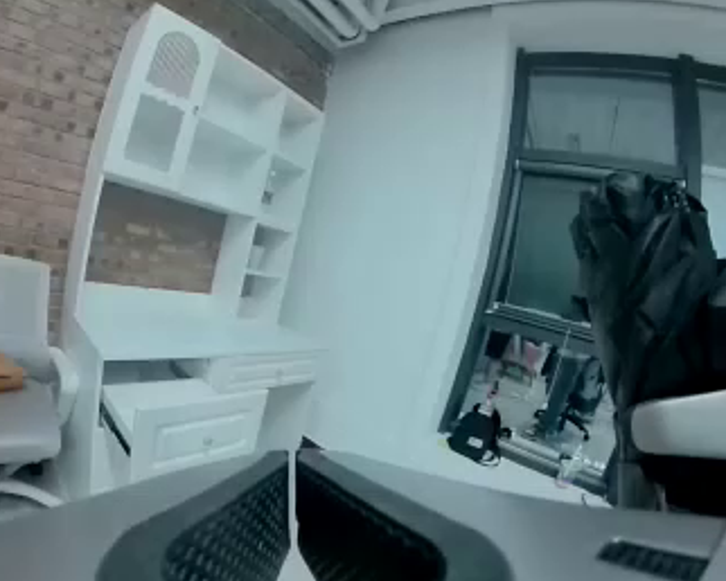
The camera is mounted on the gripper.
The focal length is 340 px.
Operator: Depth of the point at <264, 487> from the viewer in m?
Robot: 0.09 m.
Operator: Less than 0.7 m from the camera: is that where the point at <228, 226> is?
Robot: No.
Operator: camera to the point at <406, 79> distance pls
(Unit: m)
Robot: 1.77 m.
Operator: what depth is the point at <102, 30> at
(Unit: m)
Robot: 0.91 m.
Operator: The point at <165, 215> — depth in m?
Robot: 1.37 m.
